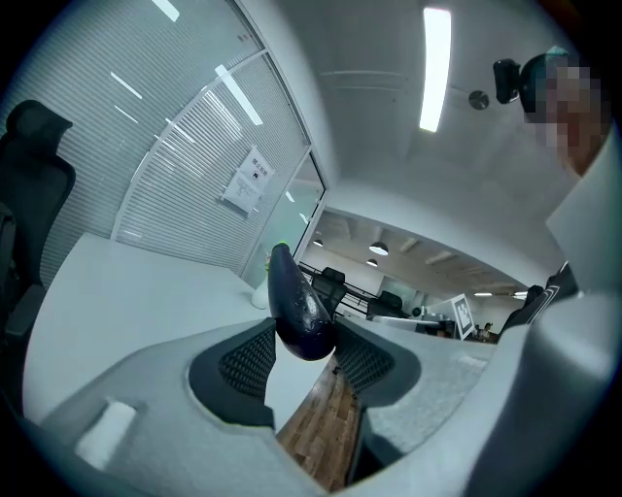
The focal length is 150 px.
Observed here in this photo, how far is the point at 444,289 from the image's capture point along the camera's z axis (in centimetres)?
474.3

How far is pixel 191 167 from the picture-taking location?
706mm

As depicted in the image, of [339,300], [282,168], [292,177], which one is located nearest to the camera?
[282,168]

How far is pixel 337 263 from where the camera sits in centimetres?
567.8

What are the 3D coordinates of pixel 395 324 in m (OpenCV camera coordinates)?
(0.113, 0.103, 0.165)

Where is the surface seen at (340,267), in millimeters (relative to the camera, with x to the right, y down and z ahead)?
(1209, 788, 5625)

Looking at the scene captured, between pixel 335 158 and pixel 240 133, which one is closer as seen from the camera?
pixel 240 133

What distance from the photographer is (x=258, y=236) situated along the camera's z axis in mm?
1473

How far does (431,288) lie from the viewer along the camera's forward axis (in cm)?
498.5

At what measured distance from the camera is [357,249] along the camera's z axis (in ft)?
18.49

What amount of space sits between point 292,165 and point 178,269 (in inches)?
57.26

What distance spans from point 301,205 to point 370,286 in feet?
14.81

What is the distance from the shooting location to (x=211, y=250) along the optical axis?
1.05 metres

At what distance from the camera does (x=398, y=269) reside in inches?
218.58

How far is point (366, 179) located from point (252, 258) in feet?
8.14

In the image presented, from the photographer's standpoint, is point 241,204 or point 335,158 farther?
point 335,158

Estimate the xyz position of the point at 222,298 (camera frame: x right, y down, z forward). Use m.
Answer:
(-0.446, 0.262, 0.663)

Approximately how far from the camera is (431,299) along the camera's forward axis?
4.86m

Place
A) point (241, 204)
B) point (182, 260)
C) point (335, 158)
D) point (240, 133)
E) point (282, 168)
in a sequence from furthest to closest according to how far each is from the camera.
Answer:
point (335, 158) > point (282, 168) > point (241, 204) > point (240, 133) > point (182, 260)

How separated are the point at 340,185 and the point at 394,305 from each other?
2.25 metres

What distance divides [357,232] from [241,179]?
5361 mm

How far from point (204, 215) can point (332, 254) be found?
17.038 ft

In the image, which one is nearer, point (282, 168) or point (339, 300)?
point (282, 168)
